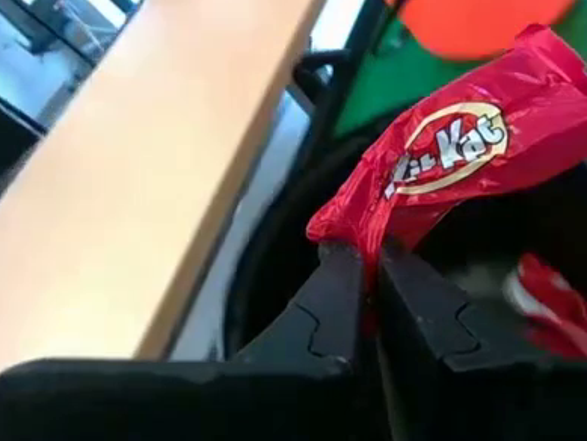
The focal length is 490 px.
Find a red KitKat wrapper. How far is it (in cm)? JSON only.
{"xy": [524, 117], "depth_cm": 9.8}
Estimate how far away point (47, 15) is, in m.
3.456
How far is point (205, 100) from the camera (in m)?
0.669
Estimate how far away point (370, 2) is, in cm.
57.7
